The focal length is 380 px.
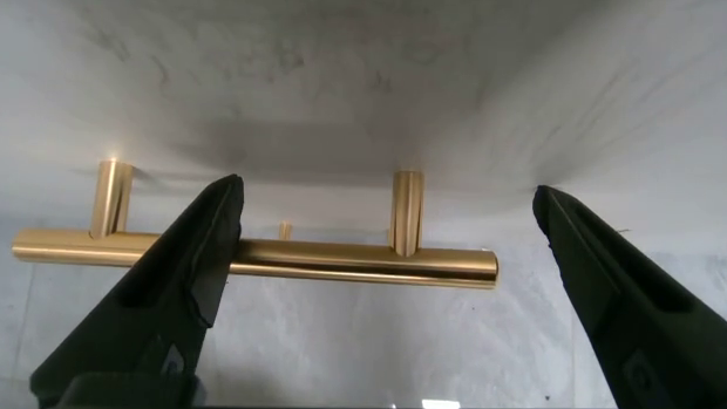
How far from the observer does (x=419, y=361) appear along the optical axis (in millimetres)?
512

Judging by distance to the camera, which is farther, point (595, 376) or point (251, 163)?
point (595, 376)

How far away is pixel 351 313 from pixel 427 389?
142 mm

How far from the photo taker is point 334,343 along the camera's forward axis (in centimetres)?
51.9

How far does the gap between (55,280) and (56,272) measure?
12 millimetres

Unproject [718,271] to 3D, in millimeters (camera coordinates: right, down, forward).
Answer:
(481, 91, 515)

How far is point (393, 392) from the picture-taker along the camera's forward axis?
50.8 cm

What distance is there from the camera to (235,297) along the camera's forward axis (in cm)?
53.3

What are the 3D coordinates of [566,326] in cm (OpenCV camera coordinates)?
(27.5, 16.5, 51.5)

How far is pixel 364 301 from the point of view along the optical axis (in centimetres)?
52.5

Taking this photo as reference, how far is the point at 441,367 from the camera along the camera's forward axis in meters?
0.510

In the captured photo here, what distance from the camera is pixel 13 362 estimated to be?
1.786 feet

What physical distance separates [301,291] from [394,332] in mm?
138

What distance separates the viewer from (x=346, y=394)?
1.689 ft

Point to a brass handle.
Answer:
(341, 259)
